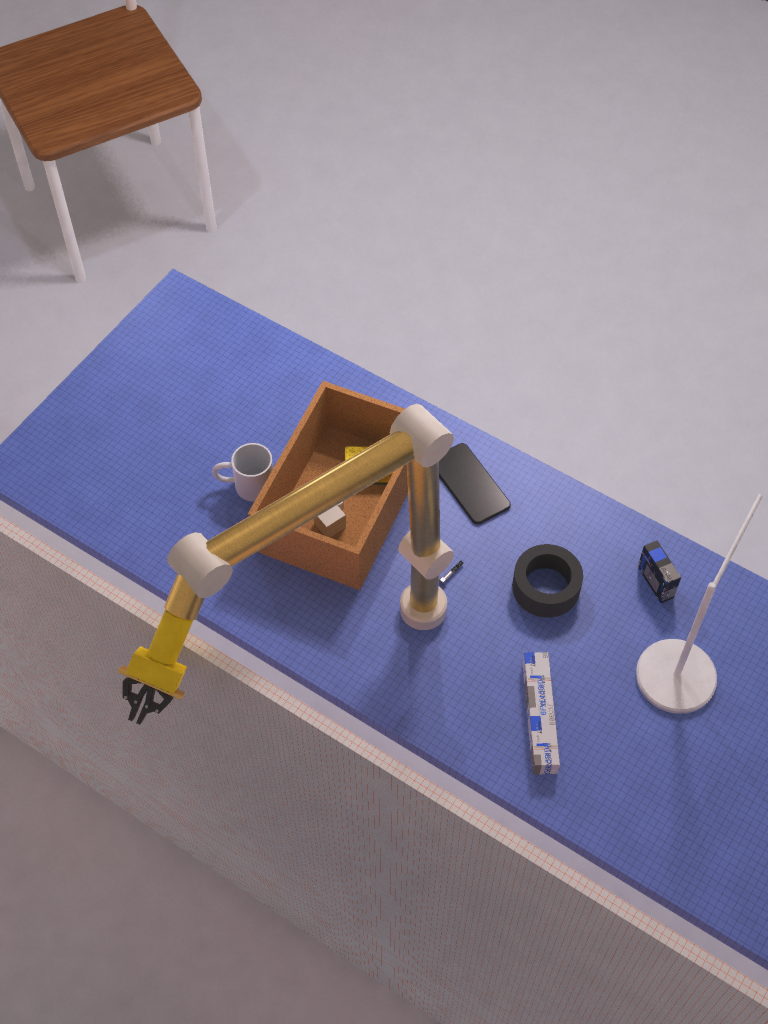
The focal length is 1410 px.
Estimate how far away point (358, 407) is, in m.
2.482
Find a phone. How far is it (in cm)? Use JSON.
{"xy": [472, 484], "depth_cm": 249.6}
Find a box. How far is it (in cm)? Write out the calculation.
Location: (659, 571)
Opposite edges: (643, 547), (674, 596)
Size in the image = sqrt((674 - 643)^2 + (596 - 547)^2) = 58 px
Real size: about 9.8 cm
Depth = focal length * real size / size in the image = 1410 * 9.8 / 58 = 238.2 cm
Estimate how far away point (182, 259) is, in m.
3.783
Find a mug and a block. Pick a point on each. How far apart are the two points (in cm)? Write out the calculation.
Mug: pixel (247, 470), depth: about 251.8 cm
Block: pixel (331, 521), depth: about 241.5 cm
Gap in the image plane: about 17.8 cm
Depth gap = 251.8 - 241.5 = 10.3 cm
Distance = sqrt(gap in the image plane^2 + depth gap^2) = sqrt(17.8^2 + 10.3^2) = 20.6 cm
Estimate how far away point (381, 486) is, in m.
2.501
